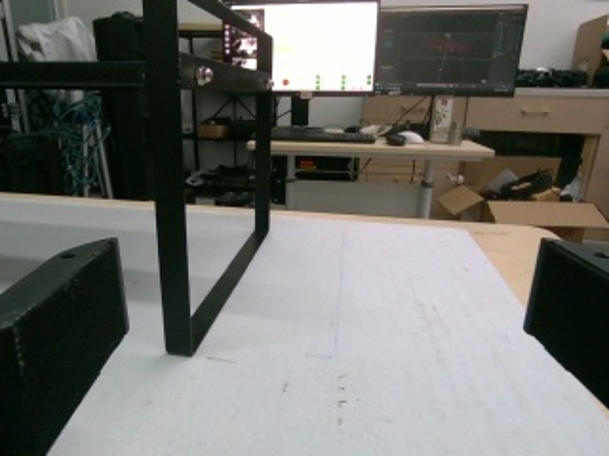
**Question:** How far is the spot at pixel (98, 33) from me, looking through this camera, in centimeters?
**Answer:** around 223.3 centimeters

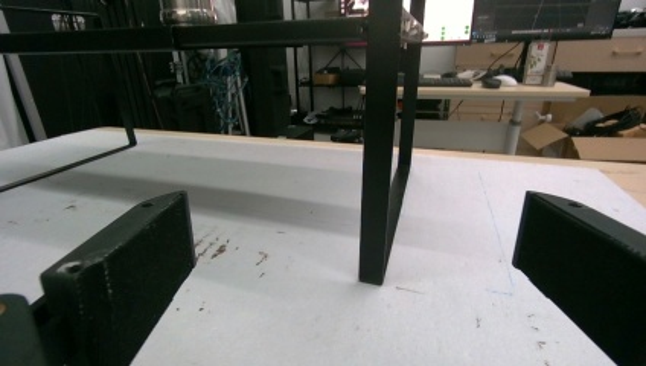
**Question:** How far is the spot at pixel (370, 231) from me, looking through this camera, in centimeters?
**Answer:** around 18.4 centimeters

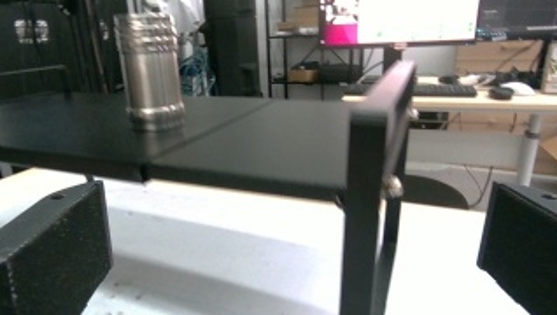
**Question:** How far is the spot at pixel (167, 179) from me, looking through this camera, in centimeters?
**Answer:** around 20.1 centimeters

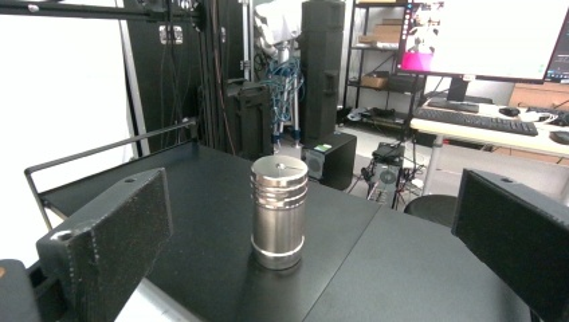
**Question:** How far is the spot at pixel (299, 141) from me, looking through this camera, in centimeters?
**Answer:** around 260.2 centimeters

